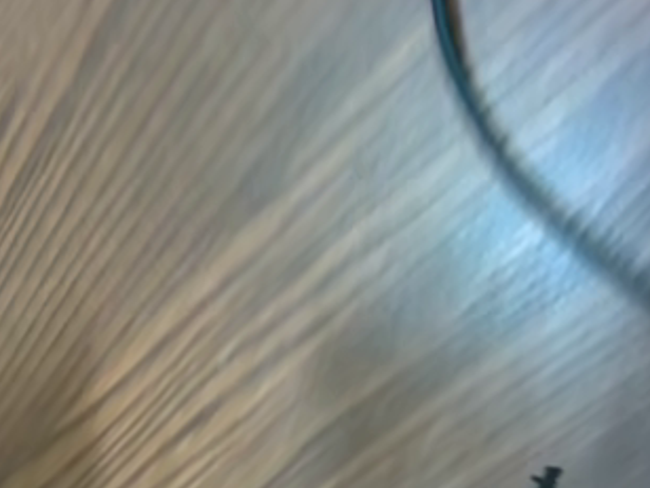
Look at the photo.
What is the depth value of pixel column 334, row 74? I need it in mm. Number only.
230
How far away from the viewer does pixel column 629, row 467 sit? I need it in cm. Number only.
19.5
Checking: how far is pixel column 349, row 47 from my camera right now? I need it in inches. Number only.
9.0
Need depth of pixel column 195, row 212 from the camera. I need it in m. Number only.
0.247
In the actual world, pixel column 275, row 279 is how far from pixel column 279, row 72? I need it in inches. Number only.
2.8
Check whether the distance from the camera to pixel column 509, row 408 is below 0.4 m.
Yes
